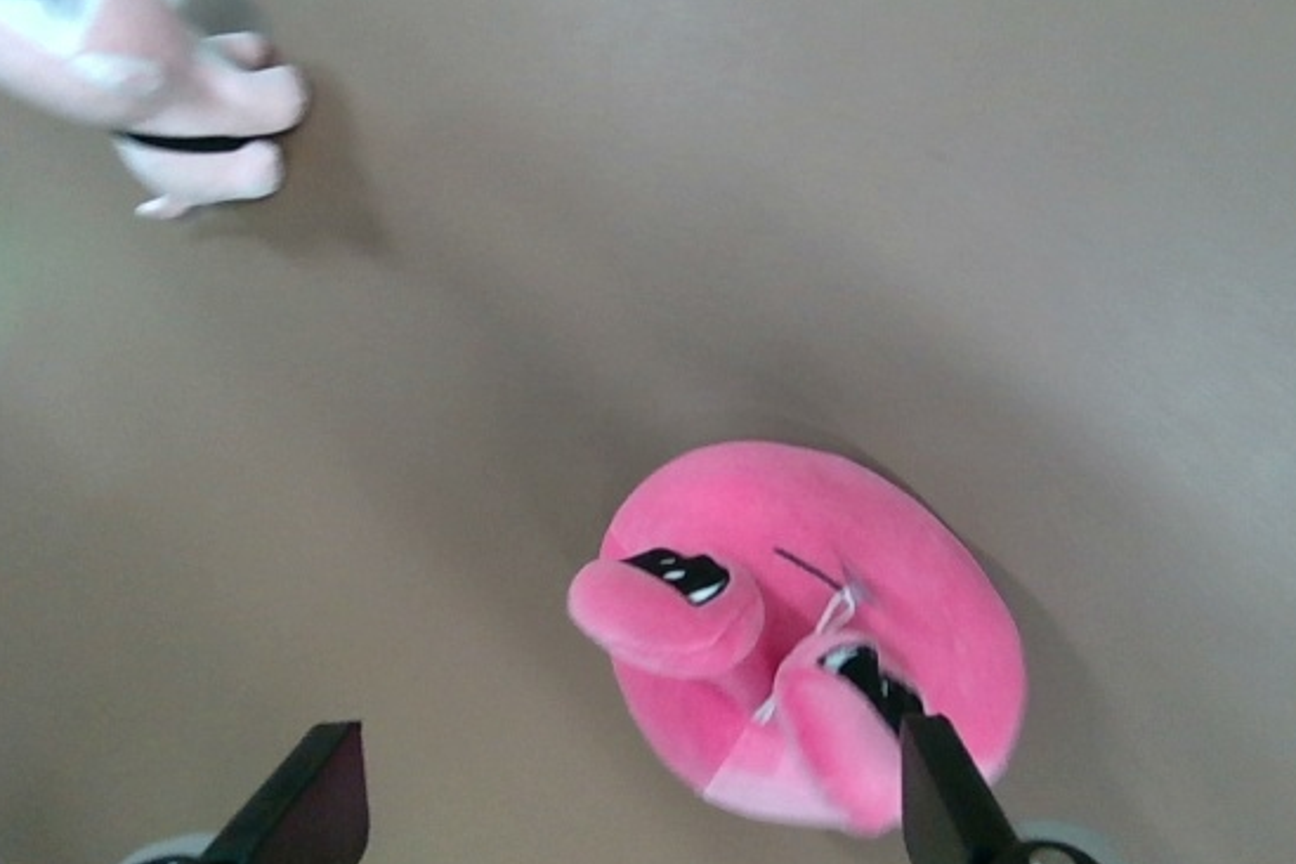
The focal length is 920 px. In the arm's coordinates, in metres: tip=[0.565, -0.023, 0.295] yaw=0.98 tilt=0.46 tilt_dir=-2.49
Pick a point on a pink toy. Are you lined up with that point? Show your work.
Pink toy: at (780, 605)
Spot straight below the gripper: (871, 582)
Gap right in the image ≈ -0.024 m
Gap up in the image ≈ -0.005 m
Image right, in the arm's axes = (cos(yaw), sin(yaw)) = (cos(0.98), sin(0.98)) = (0.557, 0.830)
Image up, in the arm's axes = (-sin(yaw), cos(yaw)) = (-0.830, 0.557)
Move = gap right × image right + gap up × image up = -0.024 × (0.557, 0.830) + (-0.005) × (-0.830, 0.557) = (-0.009, -0.023) m
Goal = tip + move = (0.565, -0.023) + (-0.009, -0.023) = (0.556, -0.046) m
Distance to move = √((-0.009)² + (-0.023)²) = 0.025 m
Lined up (within 0.02 m)? 0.025 ≥ 0.02, so no
